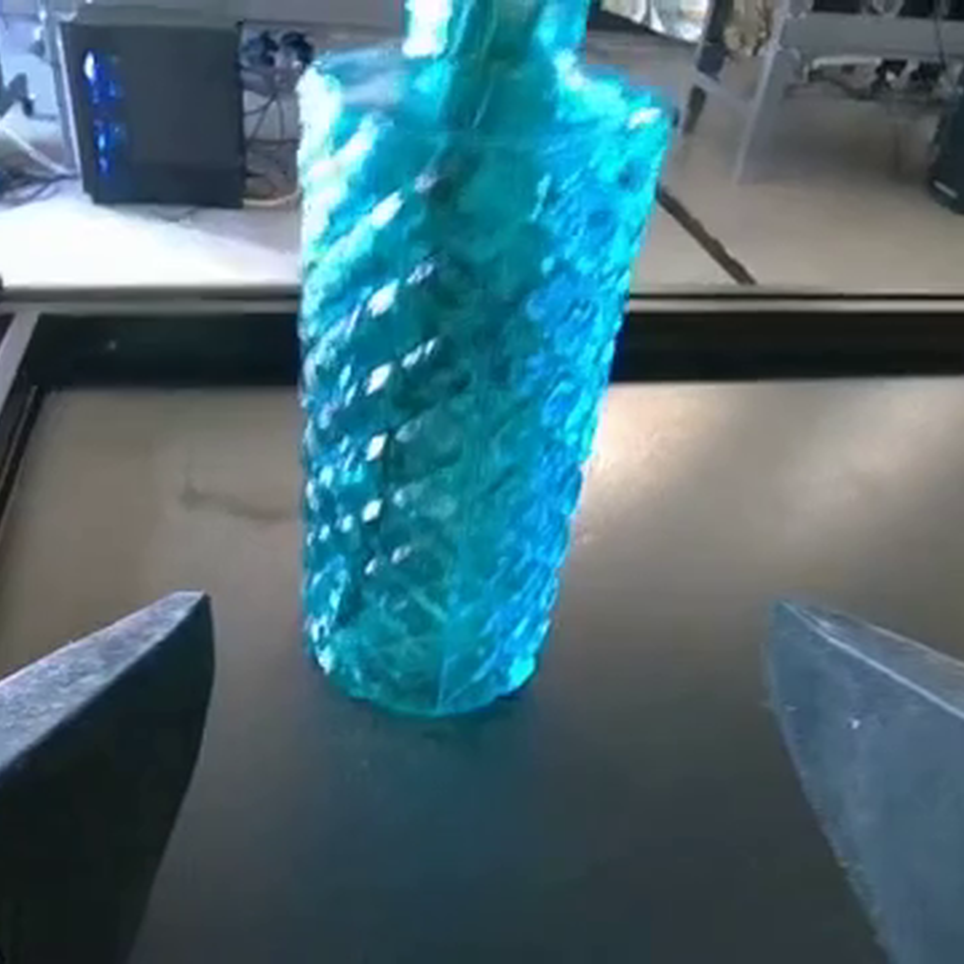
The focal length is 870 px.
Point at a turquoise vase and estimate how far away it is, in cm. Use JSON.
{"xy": [464, 403], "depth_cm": 13.0}
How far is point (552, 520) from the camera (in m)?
0.155
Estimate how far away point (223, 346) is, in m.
0.273
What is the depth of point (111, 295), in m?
0.272
